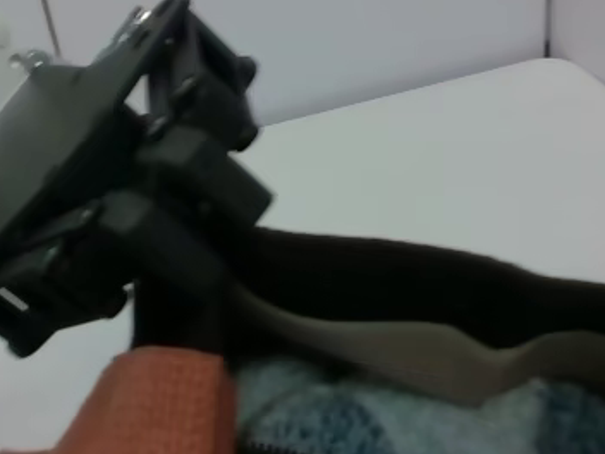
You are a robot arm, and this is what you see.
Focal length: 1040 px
Looking at the spot at pixel (128, 233) and the spot at pixel (342, 110), the camera sits closer to the spot at pixel (128, 233).
In terms of distance to the camera, between the spot at pixel (574, 174) and the spot at pixel (325, 394) the larger belongs to the spot at pixel (574, 174).
The spot at pixel (554, 6) has a depth from the camera of 879 mm.
Weighing the spot at pixel (418, 102) against the spot at pixel (30, 284) for camera distance, the nearer is the spot at pixel (30, 284).
In the real scene, the spot at pixel (30, 284) and the spot at pixel (342, 110) are separated by 673 mm, point to point.
The spot at pixel (554, 6) and the spot at pixel (325, 394) sit about 698 mm from each other.
